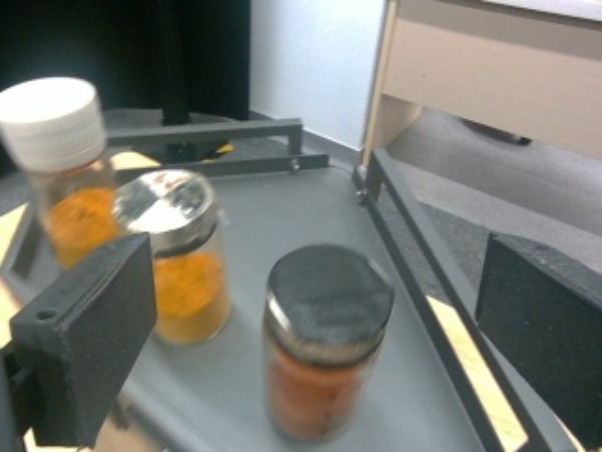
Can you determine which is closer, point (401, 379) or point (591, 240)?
point (401, 379)

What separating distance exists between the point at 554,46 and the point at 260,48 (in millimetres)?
1126

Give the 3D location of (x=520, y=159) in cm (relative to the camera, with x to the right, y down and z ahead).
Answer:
(103.9, -31.7, 198.8)

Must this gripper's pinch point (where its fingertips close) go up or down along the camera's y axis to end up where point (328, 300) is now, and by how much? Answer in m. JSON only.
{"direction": "down", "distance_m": 0.026}

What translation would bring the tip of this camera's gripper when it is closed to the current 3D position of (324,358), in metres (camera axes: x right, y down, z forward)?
(0.006, 0.050, 0.061)

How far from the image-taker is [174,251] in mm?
216

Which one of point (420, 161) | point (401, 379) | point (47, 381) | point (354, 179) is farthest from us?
point (420, 161)

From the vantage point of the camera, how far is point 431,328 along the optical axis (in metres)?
0.296

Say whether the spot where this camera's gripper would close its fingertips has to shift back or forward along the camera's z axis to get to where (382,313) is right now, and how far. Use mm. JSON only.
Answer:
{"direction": "forward", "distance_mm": 65}

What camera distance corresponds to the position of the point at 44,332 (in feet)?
0.197

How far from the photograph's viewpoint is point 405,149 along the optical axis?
6.626ft

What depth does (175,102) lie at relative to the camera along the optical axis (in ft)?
5.320

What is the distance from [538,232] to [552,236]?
0.047m

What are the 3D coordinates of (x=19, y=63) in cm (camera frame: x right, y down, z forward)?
(-97.1, -56.2, 135.8)

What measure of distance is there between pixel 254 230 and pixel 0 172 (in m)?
1.662

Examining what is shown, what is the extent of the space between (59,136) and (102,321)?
7.71 inches

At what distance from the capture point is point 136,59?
1671 mm

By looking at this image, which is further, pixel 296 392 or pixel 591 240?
pixel 591 240

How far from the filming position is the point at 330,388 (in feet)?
0.631

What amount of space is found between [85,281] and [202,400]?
20.5cm

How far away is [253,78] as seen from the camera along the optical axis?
1.919 meters

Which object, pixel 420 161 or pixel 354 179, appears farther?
pixel 420 161

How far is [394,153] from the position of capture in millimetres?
1989

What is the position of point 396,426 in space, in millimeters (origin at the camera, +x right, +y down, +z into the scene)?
(57, 120, 247)

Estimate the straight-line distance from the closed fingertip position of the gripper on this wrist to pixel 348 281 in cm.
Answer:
8.0

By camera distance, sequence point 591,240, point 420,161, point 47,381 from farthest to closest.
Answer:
point 420,161 → point 591,240 → point 47,381
